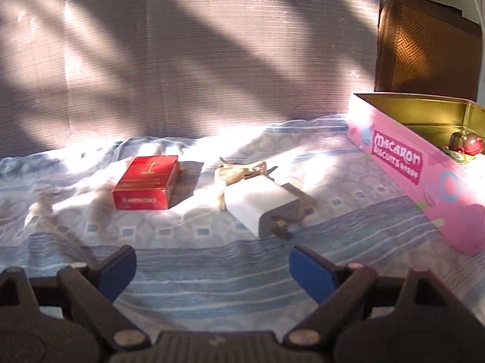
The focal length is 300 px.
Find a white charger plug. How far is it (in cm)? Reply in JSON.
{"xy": [261, 204], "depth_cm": 24.6}
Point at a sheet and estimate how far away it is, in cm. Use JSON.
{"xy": [41, 213], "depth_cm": 26.4}
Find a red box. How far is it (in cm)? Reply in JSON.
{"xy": [146, 186], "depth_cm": 29.0}
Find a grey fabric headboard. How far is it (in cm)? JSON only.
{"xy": [58, 27], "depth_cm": 31.7}
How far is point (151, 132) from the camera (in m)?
0.425
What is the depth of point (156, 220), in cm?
27.4
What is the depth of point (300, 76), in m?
0.421
